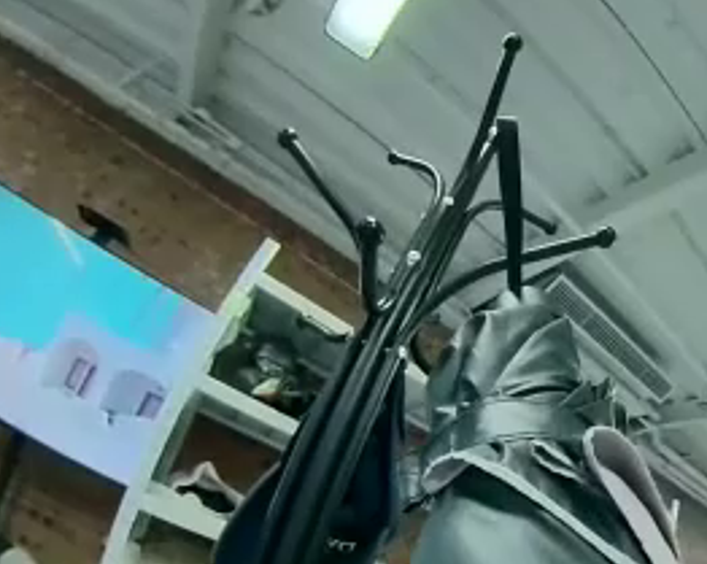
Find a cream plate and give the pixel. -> no cream plate in this image
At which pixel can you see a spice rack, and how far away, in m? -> not visible
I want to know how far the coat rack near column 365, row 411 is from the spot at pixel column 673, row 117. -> roughly 1.73 m
